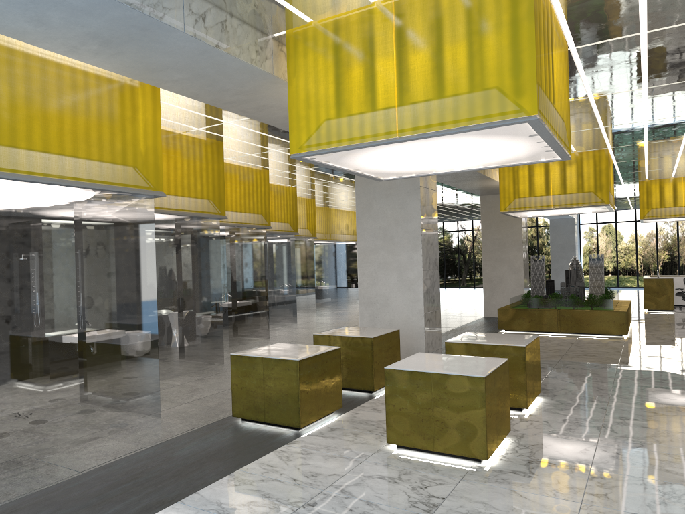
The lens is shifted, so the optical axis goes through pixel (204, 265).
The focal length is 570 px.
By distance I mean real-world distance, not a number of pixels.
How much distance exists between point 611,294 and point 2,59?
23.8m

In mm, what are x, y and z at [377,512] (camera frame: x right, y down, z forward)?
(1809, 2585, 5972)

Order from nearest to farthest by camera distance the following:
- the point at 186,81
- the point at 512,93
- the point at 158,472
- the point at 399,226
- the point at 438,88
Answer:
the point at 512,93 → the point at 438,88 → the point at 158,472 → the point at 186,81 → the point at 399,226

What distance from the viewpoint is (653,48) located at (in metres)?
9.12

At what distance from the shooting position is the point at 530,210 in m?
19.0

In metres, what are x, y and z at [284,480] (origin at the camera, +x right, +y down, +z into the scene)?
(0.97, 2.61, 6.94)

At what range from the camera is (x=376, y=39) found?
729cm

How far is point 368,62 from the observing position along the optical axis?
24.2 feet

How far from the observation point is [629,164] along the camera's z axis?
69.1 feet

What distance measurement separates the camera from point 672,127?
14.9 m

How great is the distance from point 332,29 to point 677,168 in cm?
2249

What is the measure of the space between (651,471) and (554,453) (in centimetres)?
103

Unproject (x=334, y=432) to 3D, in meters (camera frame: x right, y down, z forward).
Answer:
(2.00, 2.58, 8.81)

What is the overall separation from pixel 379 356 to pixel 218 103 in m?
5.84

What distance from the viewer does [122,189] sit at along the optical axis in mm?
9156

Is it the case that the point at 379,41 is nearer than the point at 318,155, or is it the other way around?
the point at 379,41

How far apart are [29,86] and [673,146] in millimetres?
19516

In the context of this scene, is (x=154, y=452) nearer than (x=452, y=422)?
No

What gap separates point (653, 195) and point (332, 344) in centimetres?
2285

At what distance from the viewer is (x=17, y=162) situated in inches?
303

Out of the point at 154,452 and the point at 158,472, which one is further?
the point at 154,452

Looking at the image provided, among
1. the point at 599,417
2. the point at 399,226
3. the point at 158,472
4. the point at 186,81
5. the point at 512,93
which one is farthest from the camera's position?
the point at 399,226

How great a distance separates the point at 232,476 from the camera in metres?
7.13
